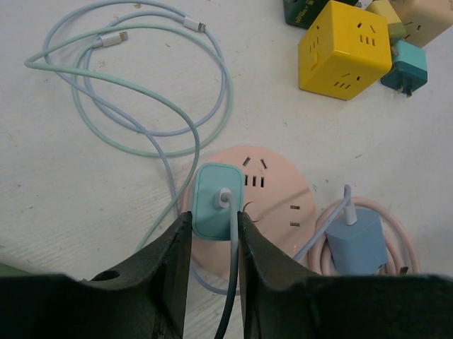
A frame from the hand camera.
Tell me if the tool tip is pointed at the round pink socket with no more than 0.04 metres of miss. Answer yes or no. no
Quick sanity check: is the teal plug at (408, 74) closer than 0.2 metres to the end effector tips? Answer yes or no. no
How far is the round pink socket beyond where the jaws currently end, along the gripper axis, in metres? 0.039
